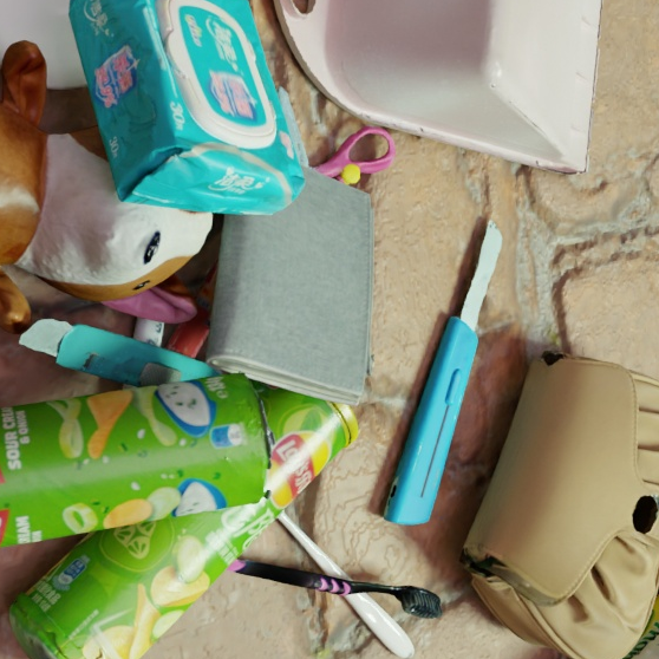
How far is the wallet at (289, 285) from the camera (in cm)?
61.6
